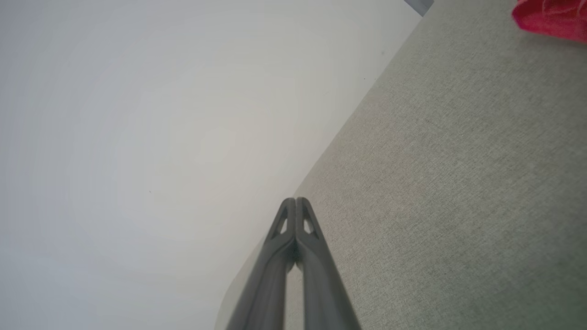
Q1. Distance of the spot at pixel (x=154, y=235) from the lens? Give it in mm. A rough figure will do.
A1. about 706 mm

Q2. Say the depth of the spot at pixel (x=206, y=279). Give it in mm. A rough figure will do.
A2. about 782 mm

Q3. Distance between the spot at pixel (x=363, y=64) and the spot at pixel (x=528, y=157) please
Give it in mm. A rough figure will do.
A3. about 460 mm

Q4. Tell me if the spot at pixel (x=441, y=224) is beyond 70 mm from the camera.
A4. yes

